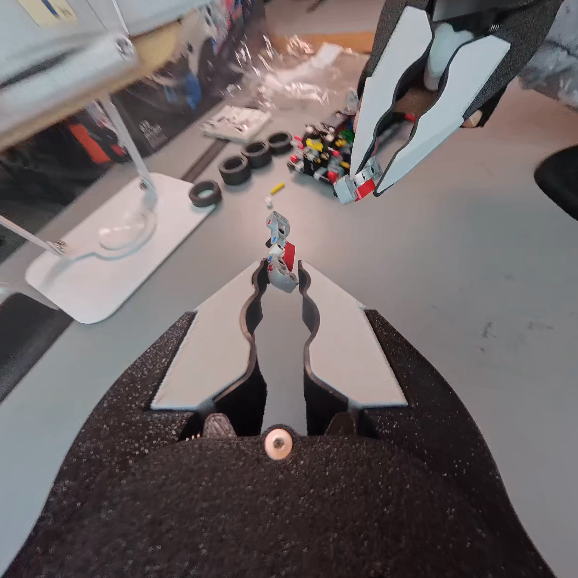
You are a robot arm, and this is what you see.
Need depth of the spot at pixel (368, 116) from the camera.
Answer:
Approx. 168 millimeters
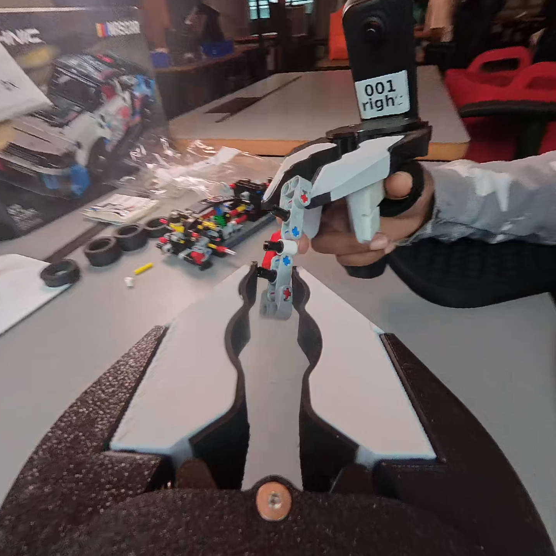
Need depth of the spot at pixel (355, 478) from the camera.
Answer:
Approx. 55 millimeters
